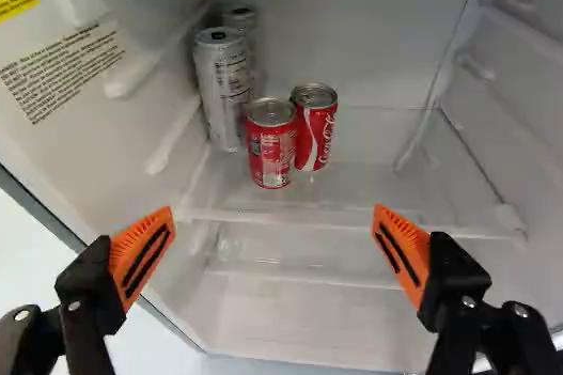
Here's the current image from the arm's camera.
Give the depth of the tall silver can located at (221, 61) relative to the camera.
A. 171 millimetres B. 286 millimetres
B
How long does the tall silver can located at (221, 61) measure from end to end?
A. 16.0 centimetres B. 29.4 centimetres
A
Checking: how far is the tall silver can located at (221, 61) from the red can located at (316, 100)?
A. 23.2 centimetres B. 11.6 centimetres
B
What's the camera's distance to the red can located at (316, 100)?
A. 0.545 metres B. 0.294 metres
B
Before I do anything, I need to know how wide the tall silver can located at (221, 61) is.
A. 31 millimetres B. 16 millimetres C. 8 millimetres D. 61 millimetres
D
